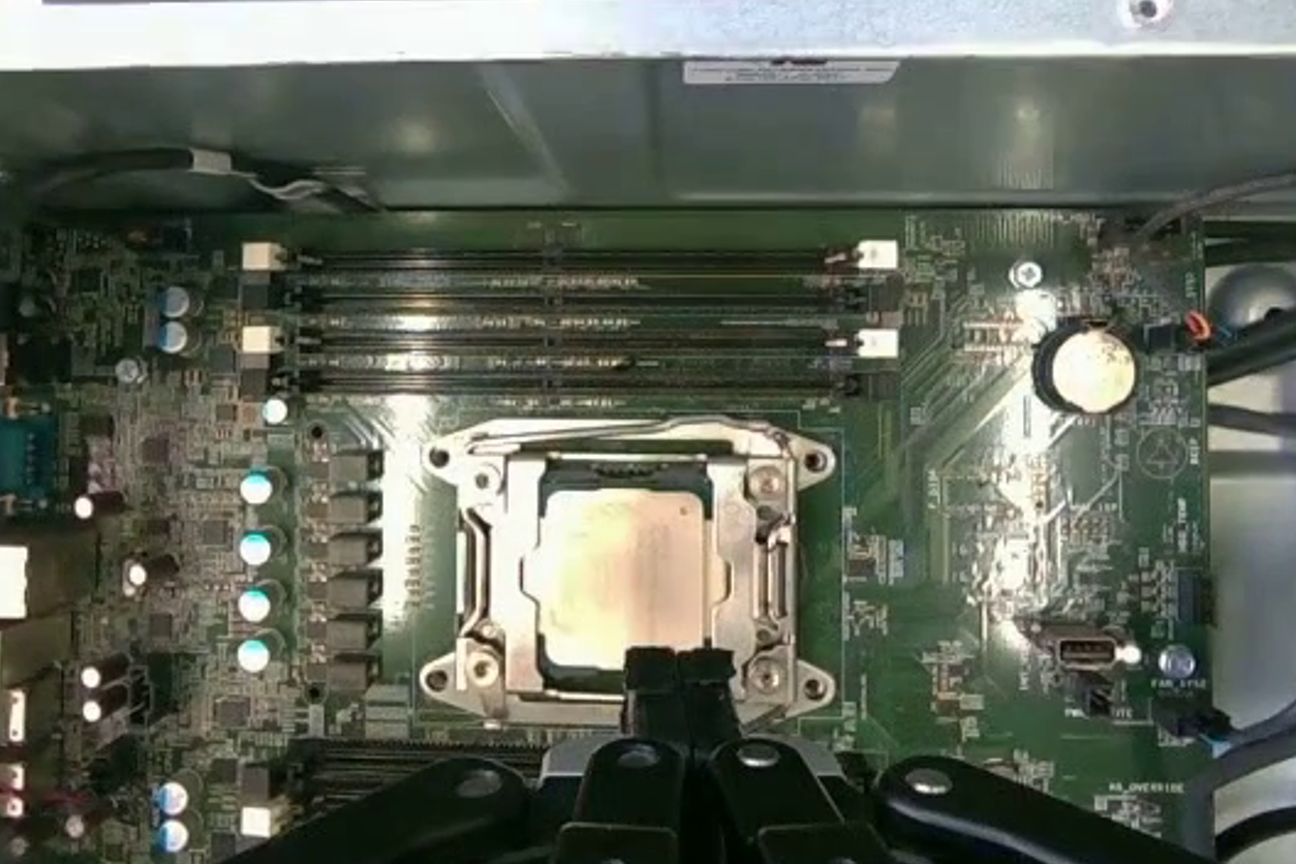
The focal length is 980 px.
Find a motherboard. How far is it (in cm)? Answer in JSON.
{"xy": [389, 467], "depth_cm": 24.7}
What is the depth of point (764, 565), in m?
0.23
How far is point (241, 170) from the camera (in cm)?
21.5
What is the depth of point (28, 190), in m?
0.20
